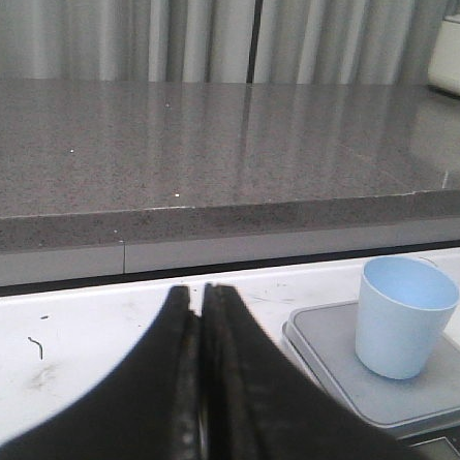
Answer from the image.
At its longest, the cup at (407, 314) measures roughly 4.0 inches.
